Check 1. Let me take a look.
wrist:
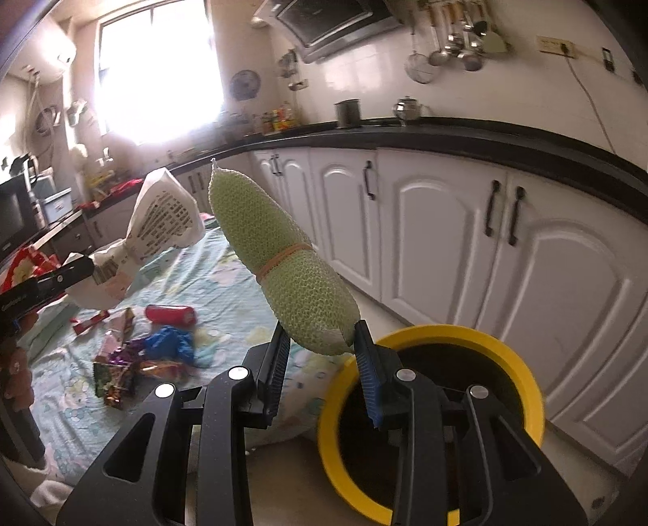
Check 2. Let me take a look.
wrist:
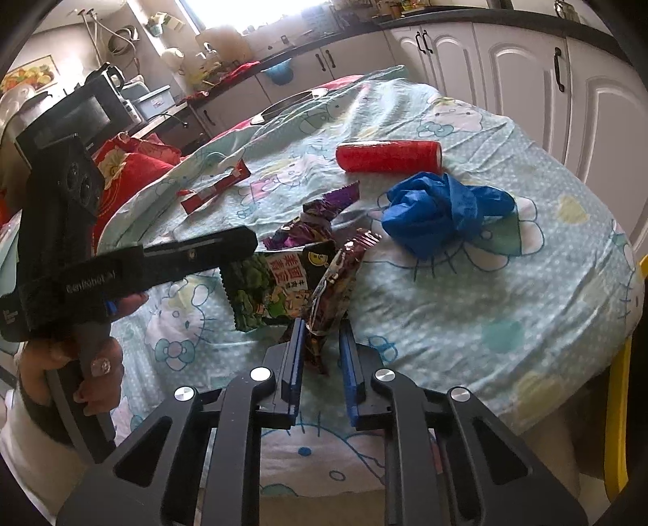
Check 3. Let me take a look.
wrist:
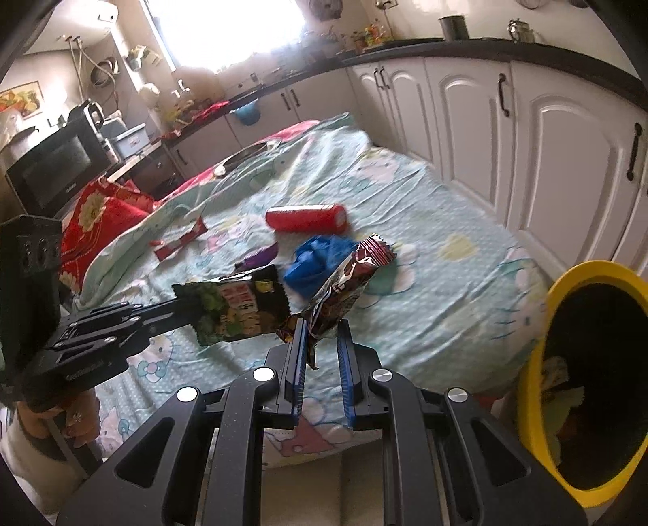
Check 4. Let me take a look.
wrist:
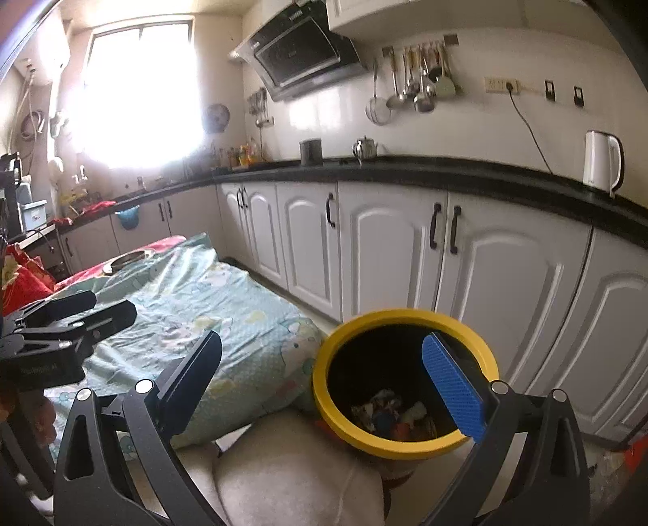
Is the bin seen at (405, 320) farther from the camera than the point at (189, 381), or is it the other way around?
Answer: The bin seen at (405, 320).
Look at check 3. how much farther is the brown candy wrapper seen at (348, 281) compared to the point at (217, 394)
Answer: Approx. 36mm.
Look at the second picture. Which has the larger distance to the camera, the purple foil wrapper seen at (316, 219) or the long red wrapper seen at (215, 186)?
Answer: The long red wrapper.
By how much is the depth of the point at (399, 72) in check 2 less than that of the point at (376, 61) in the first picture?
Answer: 616mm.
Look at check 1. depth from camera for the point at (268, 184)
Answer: Approx. 1549mm.
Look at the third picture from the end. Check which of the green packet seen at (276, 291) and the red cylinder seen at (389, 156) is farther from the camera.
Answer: The red cylinder.
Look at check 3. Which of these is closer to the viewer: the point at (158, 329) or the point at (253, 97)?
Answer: The point at (158, 329).
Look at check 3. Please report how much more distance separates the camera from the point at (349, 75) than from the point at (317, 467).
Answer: Approx. 1108mm.
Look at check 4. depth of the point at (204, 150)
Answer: Approx. 1946mm.
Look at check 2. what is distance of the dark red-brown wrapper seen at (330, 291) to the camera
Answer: Approx. 114mm.
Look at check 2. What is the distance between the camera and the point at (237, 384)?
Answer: Approx. 72mm.
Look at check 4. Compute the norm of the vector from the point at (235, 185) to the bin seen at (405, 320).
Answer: Approx. 1388mm.
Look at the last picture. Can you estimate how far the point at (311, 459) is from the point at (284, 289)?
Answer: Approx. 1240mm.
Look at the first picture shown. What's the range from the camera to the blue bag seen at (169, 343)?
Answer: Approx. 263mm.
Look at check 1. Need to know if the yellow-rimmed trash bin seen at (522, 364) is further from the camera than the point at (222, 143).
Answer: No.
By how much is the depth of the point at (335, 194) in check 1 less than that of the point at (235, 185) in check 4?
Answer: 501mm.
